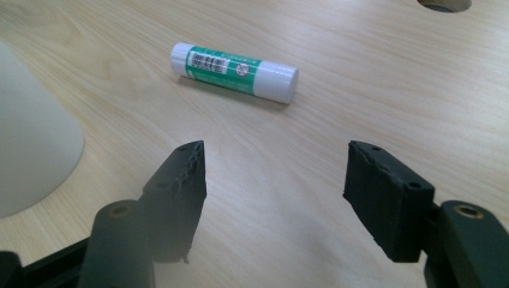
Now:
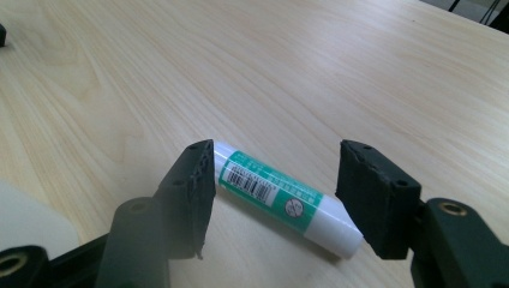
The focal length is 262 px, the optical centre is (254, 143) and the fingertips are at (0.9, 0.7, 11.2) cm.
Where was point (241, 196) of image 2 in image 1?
[205, 76]
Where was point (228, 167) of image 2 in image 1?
[190, 56]
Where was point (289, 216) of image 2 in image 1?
[239, 76]
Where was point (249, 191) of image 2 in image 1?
[208, 67]
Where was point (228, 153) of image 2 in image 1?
[189, 46]
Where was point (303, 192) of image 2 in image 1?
[247, 61]
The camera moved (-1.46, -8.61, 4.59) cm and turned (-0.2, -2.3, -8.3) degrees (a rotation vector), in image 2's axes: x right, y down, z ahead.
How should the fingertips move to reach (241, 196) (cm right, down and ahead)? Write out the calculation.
Same point in image 1: (205, 76)
Lens distortion: small
Without the rotation = (205, 76) rotated by (0.2, 2.3, 8.3) degrees = (226, 70)
Disparity in y = 70 - 196 = -126 px
Pixels from centre = 70 - 143 = -73 px
Depth = (focal length × move down - pixels from centre × move ahead) / disparity = (262 × (-8.61) - (-73) × 4.59) / (-126) = (-2255.82 - (-335.07)) / (-126) = -1920.75 / (-126) = 15.2 cm
Right of the camera = (x - centre x) × depth / focal length = (241 - 254) × 15.2 / 262 = -0.8 cm
Down from the camera = (y - centre y) × depth / focal length = (196 - 143) × 15.2 / 262 = 3.1 cm
Offset = (right, down, depth) - fingertips = (-0.8, 3.1, 15.2) - (0.9, 0.7, 11.2) = (-1.7, 2.4, 4.0) cm
If I closed now, would that point be between the fingertips? no
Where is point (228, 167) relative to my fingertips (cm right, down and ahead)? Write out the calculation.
Same point in image 1: (190, 56)
Lens distortion: small
Without the rotation = (190, 56) rotated by (0.2, 2.3, 8.3) degrees = (214, 48)
Disparity in y = 48 - 167 = -119 px
Pixels from centre = 48 - 143 = -95 px
Depth = (focal length × move down - pixels from centre × move ahead) / disparity = (262 × (-8.61) - (-95) × 4.59) / (-119) = (-2255.82 - (-436.05)) / (-119) = -1819.77 / (-119) = 15.3 cm
Right of the camera = (x - centre x) × depth / focal length = (228 - 254) × 15.3 / 262 = -1.5 cm
Down from the camera = (y - centre y) × depth / focal length = (167 - 143) × 15.3 / 262 = 1.4 cm
Offset = (right, down, depth) - fingertips = (-1.5, 1.4, 15.3) - (0.9, 0.7, 11.2) = (-2.4, 0.7, 4.1) cm
If I closed now, would that point be between the fingertips? no
